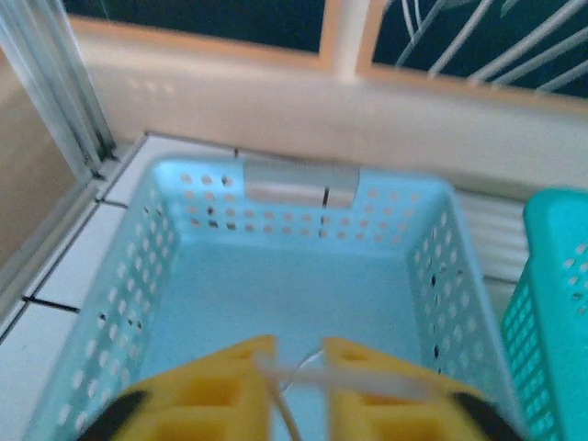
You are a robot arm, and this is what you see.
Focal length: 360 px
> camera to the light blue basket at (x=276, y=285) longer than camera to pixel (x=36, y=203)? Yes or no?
no
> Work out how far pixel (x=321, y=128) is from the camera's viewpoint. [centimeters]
33.6 cm
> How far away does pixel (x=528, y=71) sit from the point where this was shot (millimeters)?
265 mm
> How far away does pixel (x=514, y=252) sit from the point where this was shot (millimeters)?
320 mm
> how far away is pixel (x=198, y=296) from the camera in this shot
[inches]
10.7 in
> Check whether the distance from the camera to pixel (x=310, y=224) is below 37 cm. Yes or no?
yes
